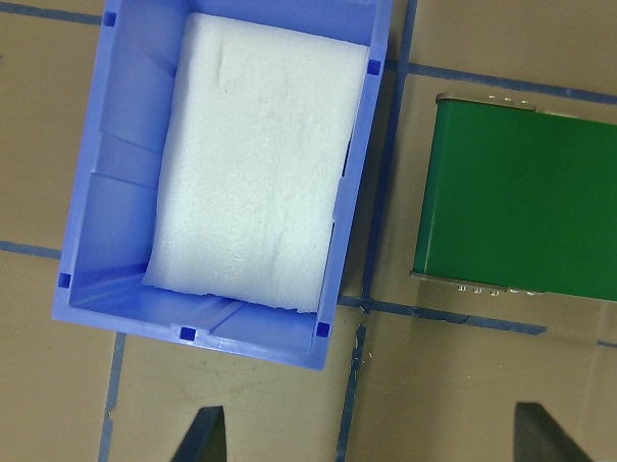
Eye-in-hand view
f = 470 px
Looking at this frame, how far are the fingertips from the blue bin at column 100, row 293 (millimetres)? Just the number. 293
